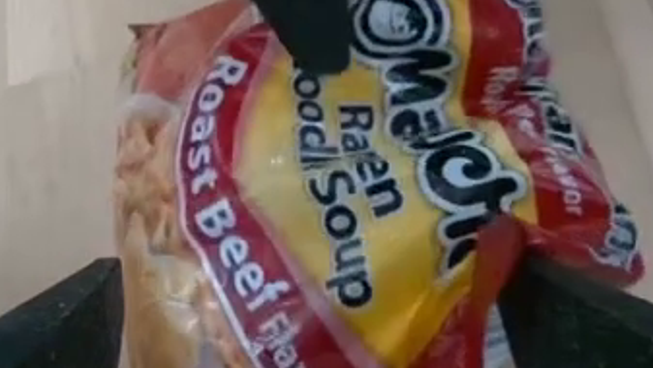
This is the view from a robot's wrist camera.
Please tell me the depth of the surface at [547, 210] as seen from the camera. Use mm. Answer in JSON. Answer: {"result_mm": 112}
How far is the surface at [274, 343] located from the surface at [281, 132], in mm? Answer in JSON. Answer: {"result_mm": 40}
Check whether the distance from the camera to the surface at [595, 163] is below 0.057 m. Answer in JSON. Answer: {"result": false}
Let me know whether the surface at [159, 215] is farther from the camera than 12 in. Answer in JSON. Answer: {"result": false}
